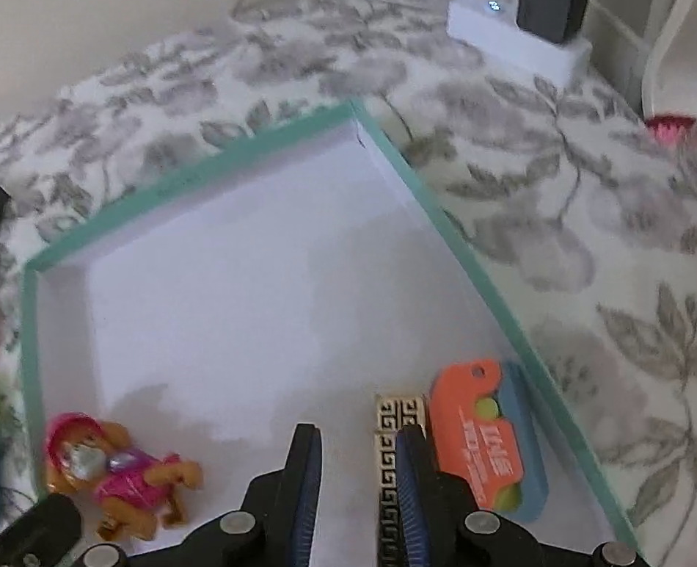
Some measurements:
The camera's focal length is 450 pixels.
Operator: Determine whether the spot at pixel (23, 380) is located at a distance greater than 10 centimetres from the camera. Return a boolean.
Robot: True
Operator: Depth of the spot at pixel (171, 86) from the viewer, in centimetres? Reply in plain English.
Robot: From the viewpoint of this photo, the spot at pixel (171, 86) is 36.0 centimetres away.
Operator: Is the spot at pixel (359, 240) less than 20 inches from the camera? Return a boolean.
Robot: True
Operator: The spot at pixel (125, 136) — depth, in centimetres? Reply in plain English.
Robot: The spot at pixel (125, 136) has a depth from the camera of 33.3 centimetres.
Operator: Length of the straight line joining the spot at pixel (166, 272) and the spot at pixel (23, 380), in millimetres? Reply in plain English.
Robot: The Euclidean distance from the spot at pixel (166, 272) to the spot at pixel (23, 380) measures 107 millimetres.
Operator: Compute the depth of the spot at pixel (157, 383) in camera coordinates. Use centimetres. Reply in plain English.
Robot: The camera sees the spot at pixel (157, 383) at a depth of 21.8 centimetres.
